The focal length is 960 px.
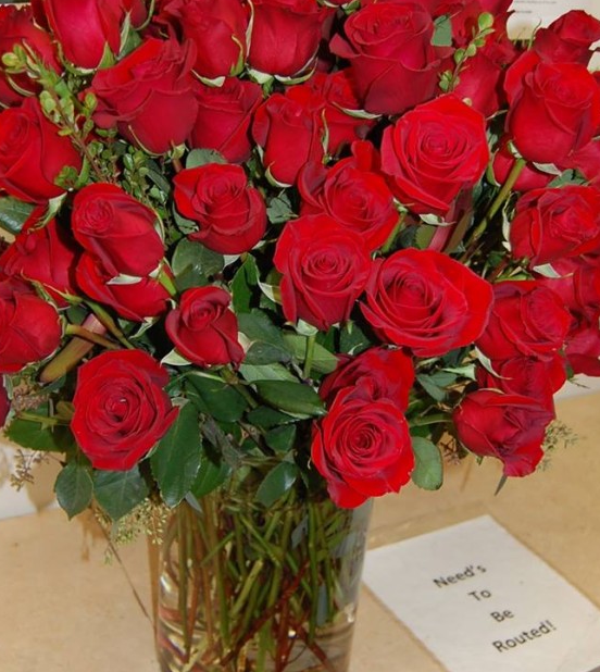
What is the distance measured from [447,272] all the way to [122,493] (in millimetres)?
257

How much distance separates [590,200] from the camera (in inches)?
24.1

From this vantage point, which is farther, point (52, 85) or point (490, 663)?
point (490, 663)

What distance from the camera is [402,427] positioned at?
1.84 ft

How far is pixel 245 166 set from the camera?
2.13ft

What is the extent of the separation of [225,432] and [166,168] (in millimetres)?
184

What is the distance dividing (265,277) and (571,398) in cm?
90

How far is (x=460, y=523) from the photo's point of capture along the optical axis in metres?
1.16

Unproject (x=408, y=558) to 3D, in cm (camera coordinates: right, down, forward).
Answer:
(12, 25, 109)

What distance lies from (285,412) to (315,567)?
0.19 m

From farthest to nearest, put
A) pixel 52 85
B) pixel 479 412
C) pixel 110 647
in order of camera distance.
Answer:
1. pixel 110 647
2. pixel 479 412
3. pixel 52 85

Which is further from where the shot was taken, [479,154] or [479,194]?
[479,194]

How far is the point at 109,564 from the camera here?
3.44 ft

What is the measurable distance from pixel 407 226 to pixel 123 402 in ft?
0.75

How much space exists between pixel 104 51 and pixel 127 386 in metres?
0.20

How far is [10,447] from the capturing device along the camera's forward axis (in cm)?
111

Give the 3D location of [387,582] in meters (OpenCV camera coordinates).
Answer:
(0.10, 0.27, 1.06)

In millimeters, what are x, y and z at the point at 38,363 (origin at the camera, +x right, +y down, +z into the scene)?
(-175, 19, 640)

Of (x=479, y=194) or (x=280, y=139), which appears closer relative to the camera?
(x=280, y=139)

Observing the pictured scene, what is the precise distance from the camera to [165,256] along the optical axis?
0.61m

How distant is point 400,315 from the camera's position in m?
0.54

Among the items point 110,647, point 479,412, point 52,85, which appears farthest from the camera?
point 110,647

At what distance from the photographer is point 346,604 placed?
0.83m
